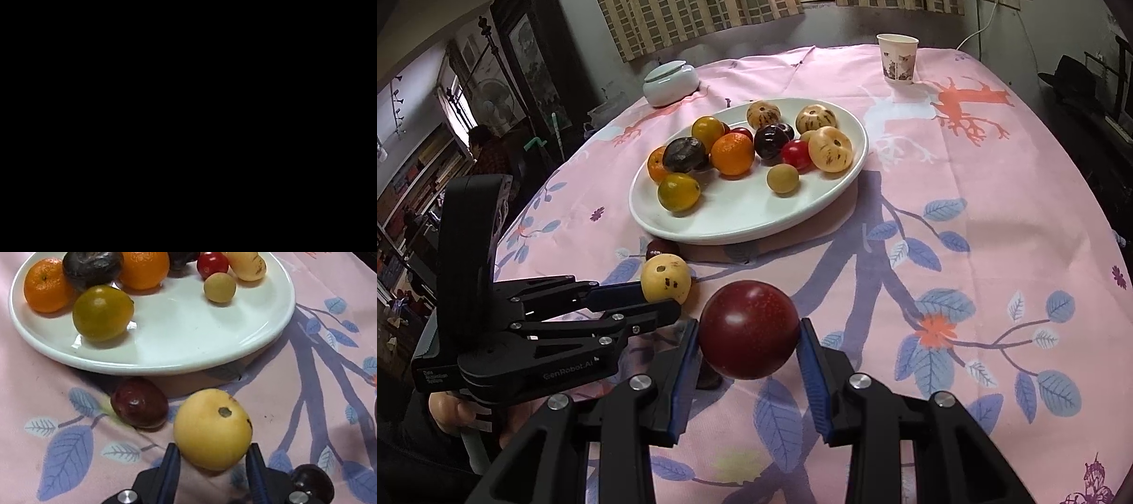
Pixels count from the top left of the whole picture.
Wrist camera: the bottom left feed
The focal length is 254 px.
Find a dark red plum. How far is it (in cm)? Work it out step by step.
Position in the image: (139, 403)
Edges: (116, 387), (165, 422)
Apparent span = √((165 − 116)² + (422 − 387)²) = 60 px
True span ≈ 3.3 cm
Depth = focal length × true span ÷ apparent span = 254 × 3.3 ÷ 60 = 14.0 cm
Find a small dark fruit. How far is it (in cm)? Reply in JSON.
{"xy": [313, 481], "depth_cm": 12.2}
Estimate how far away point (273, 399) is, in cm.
17.4
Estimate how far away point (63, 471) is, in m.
0.117
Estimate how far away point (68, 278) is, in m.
0.146
